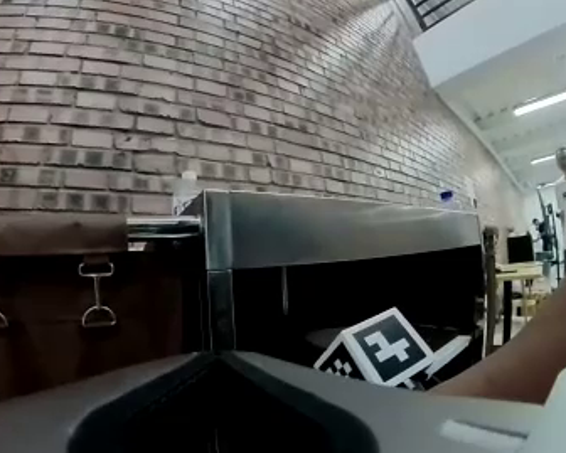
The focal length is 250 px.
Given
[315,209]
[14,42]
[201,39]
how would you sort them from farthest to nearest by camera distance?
[201,39] > [14,42] > [315,209]

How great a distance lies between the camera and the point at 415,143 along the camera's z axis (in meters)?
1.718

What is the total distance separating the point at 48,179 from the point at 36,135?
0.134m

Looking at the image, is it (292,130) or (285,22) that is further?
(285,22)

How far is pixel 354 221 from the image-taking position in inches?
13.39

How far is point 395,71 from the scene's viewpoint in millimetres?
1801

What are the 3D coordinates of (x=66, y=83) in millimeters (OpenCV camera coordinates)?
(-590, -427, 499)

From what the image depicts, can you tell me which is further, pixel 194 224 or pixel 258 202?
pixel 258 202

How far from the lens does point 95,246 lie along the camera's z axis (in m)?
0.174

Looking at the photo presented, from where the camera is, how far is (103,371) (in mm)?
181

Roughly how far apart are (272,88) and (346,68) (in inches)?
26.00

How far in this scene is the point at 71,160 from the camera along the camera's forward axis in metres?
0.500

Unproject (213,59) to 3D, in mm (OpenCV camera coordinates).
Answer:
(-229, -622, 819)

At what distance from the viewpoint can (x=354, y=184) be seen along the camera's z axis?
1184 millimetres

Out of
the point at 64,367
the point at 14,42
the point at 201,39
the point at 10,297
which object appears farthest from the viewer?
the point at 201,39

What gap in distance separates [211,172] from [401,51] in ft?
7.667

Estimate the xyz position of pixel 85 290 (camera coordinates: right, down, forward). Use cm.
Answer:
(-17.2, 5.9, 17.7)

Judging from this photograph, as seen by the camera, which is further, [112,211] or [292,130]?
[292,130]

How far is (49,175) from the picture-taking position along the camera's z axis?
0.461 meters

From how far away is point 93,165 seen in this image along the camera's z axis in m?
0.536

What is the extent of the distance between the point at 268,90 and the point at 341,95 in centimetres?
48.5

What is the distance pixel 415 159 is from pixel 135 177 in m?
1.699

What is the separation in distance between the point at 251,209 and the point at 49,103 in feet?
2.310
